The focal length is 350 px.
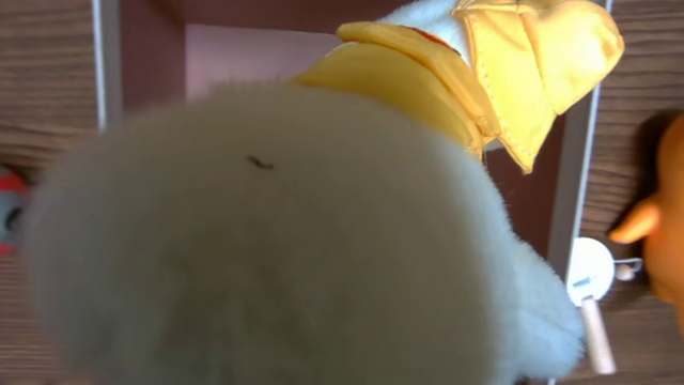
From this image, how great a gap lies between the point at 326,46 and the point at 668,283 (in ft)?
0.92

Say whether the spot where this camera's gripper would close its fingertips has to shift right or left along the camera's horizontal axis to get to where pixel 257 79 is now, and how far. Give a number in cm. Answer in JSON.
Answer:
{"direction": "left", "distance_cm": 5.1}

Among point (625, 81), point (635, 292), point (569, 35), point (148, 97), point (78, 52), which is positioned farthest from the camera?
point (635, 292)

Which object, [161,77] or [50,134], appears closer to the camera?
[161,77]

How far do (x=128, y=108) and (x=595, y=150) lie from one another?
0.933 feet

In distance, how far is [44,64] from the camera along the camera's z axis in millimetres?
196

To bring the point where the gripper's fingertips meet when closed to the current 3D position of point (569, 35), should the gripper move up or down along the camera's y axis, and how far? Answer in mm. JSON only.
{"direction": "up", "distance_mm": 94}

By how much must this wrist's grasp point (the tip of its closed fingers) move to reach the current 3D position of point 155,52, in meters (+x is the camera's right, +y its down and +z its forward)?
(-0.086, -0.099, 0.064)

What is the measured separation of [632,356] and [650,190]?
134mm

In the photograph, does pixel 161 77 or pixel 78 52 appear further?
pixel 78 52

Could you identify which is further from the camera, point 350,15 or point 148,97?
point 350,15

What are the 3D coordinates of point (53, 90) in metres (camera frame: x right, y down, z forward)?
(-0.167, -0.060, 0.198)

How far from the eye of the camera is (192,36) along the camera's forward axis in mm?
201

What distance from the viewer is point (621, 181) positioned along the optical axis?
0.818 feet

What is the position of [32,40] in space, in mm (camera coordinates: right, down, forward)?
(-175, -86, 193)

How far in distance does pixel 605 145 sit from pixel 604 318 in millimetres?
133

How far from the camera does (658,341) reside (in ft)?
0.90

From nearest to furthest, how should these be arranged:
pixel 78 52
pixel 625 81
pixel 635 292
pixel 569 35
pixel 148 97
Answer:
pixel 569 35 < pixel 148 97 < pixel 78 52 < pixel 625 81 < pixel 635 292

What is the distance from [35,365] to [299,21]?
10.74 inches

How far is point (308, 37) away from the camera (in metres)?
0.21

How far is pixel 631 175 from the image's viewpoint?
9.83 inches

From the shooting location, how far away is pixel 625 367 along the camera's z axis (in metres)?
0.28

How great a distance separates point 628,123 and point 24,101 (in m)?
0.39

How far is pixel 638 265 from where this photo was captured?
10.24 inches

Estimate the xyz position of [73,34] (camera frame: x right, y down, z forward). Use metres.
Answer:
(-0.154, -0.090, 0.195)

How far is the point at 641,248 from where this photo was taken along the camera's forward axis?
258mm

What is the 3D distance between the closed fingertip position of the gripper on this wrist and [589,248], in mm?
240
